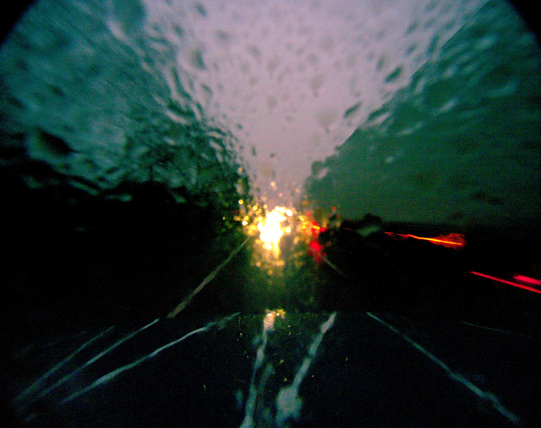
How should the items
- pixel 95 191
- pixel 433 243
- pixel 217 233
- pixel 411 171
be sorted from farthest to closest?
pixel 217 233 > pixel 95 191 > pixel 411 171 > pixel 433 243

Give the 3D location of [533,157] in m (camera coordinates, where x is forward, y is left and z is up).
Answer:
(1.78, -2.46, 0.55)

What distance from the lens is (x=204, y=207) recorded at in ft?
79.4

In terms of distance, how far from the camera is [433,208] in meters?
2.88

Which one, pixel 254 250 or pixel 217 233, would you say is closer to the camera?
pixel 254 250

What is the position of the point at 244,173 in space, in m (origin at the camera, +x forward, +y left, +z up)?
(46.25, 6.48, 10.41)

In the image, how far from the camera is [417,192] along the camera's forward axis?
10.6ft

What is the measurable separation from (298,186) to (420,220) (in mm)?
2108

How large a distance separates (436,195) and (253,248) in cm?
797

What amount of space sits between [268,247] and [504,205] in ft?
27.4

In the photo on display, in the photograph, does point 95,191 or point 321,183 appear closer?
point 321,183

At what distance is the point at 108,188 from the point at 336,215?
14.1 meters

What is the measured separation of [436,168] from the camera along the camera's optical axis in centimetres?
282

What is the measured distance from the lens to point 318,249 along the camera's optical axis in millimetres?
9448

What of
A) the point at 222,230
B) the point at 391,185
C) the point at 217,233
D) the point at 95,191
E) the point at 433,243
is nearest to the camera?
the point at 433,243

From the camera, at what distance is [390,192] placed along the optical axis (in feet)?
12.8

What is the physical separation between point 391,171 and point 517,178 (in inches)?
82.0

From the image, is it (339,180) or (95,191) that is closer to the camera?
(339,180)

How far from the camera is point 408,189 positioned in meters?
3.40

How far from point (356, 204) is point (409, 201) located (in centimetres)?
217

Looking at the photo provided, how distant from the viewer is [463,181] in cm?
245

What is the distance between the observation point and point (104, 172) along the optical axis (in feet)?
41.6

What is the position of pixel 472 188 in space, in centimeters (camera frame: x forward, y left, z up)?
(232, -245, 33)
